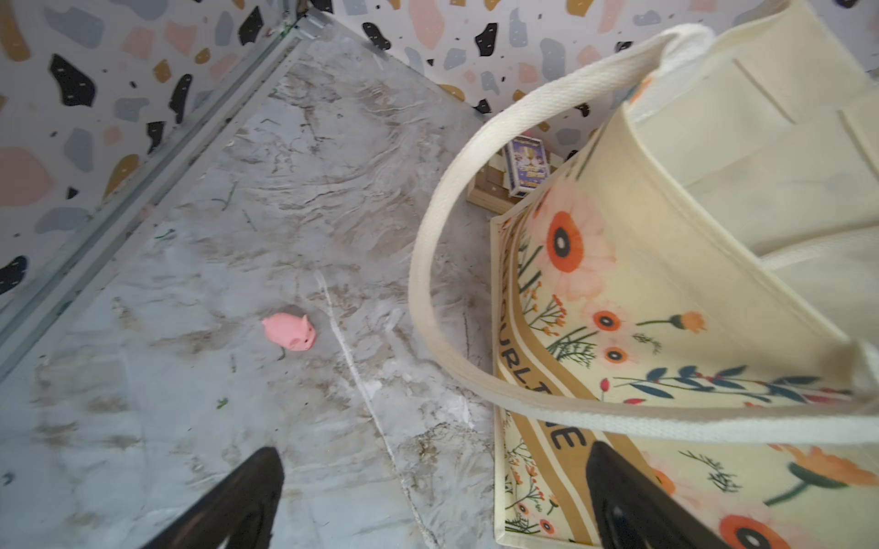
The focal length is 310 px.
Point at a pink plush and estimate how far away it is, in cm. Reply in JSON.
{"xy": [291, 332], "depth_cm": 28.7}
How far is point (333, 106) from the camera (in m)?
0.414
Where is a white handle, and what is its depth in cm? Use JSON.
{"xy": [581, 83], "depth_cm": 15.2}
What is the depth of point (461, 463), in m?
0.324
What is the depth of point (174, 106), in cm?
36.5
